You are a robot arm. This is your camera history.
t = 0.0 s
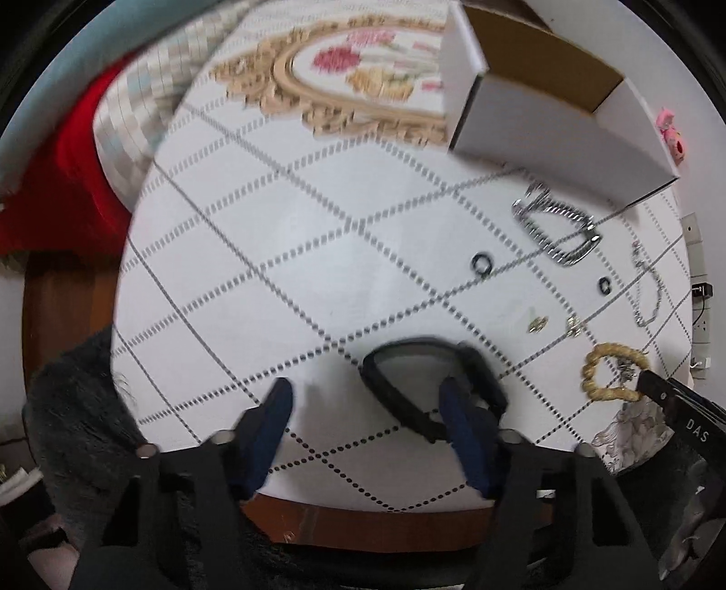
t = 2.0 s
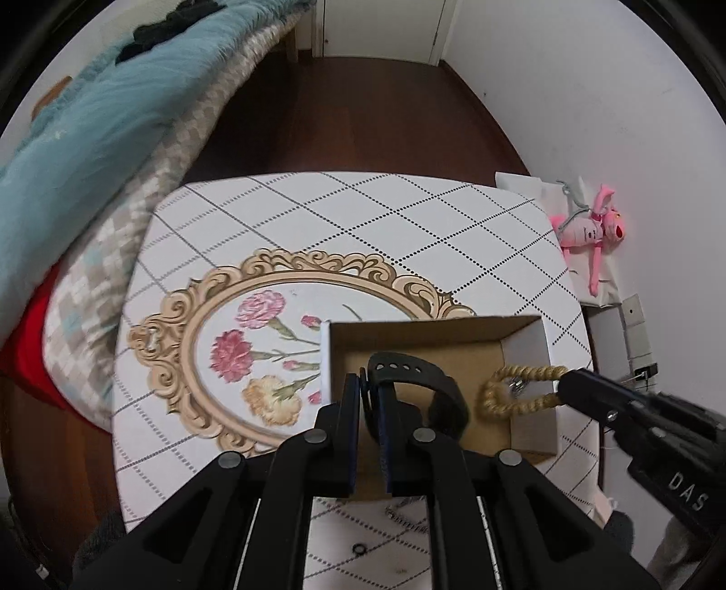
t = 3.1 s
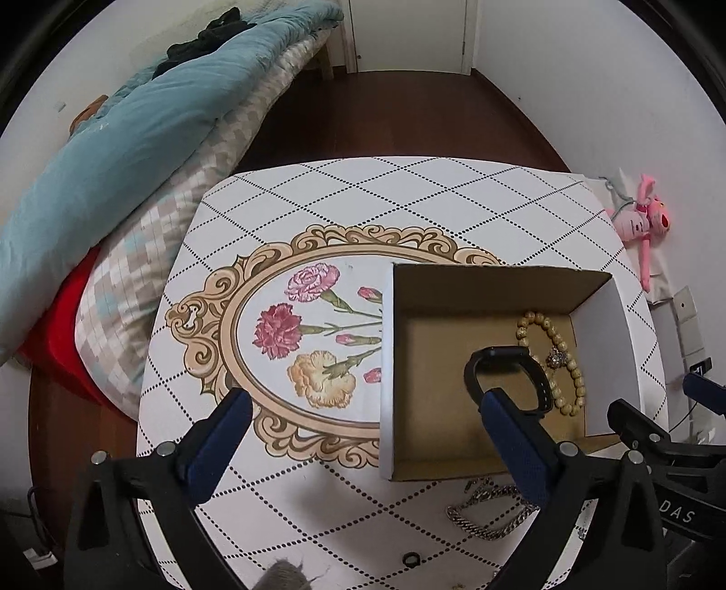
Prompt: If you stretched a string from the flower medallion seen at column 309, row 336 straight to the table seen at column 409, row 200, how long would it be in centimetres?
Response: 17.2

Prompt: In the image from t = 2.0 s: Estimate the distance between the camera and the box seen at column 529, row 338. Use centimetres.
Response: 21.2

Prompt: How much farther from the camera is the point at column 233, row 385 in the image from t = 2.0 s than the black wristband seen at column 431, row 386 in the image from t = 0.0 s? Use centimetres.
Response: 7.6

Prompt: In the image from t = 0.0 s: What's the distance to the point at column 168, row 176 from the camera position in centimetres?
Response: 16.1

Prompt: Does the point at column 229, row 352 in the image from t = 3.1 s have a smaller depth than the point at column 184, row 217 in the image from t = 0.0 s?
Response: No

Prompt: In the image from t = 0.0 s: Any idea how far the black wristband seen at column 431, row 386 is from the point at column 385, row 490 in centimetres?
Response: 7.1

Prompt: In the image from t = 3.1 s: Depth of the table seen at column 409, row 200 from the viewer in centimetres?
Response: 27.4

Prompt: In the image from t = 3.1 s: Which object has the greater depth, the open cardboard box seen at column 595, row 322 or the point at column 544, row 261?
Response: point at column 544, row 261

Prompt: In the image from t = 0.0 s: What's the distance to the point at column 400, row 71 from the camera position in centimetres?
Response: 16.5

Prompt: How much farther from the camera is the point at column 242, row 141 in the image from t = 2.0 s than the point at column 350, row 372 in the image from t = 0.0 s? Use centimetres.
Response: 78.9

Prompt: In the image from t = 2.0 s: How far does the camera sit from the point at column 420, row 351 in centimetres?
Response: 24.4

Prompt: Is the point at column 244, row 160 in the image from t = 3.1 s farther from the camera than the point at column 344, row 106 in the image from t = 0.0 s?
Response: Yes

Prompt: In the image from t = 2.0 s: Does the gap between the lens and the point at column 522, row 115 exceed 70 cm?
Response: Yes

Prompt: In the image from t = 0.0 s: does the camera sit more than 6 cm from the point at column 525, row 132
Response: Yes

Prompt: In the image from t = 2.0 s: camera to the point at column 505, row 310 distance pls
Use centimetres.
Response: 27.4

